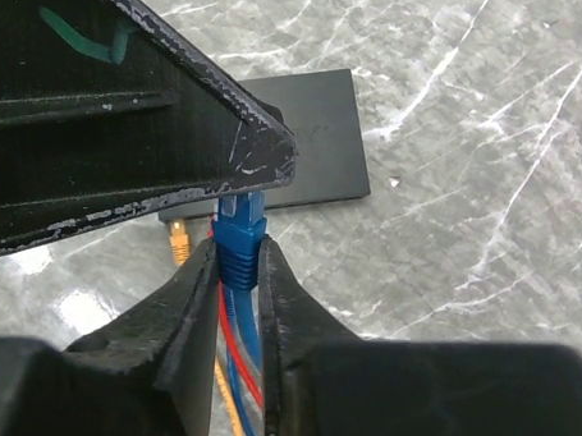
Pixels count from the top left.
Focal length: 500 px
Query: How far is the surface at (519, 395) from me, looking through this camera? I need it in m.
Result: 0.034 m.
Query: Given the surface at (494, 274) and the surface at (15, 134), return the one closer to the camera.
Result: The surface at (15, 134).
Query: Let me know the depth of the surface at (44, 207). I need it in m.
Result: 0.103 m.
